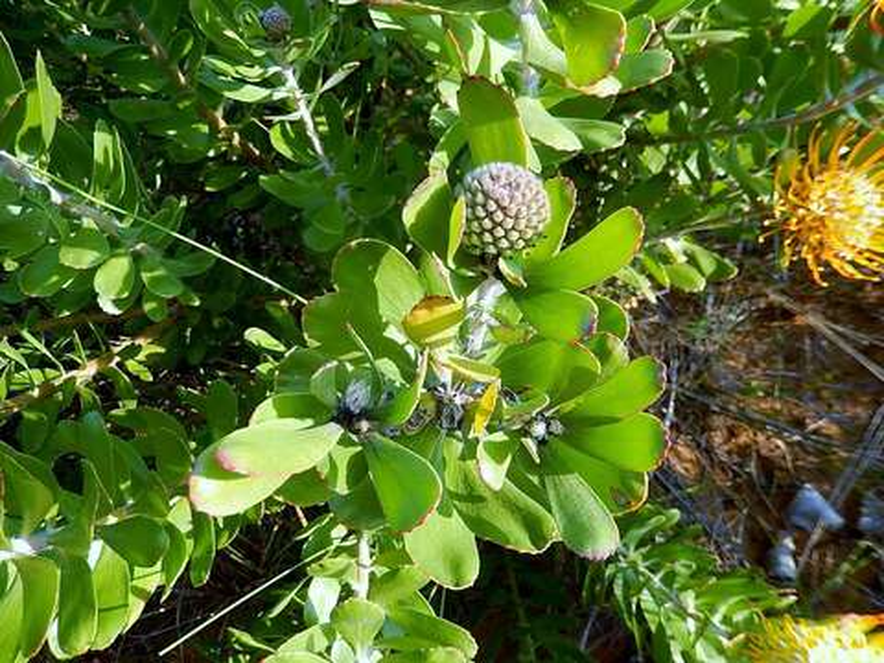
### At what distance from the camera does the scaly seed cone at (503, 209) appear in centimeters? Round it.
55 cm.

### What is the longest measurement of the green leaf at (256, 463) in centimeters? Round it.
6 cm.

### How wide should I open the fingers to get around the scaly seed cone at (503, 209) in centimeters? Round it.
3 cm.

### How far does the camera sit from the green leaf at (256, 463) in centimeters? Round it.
51 cm.

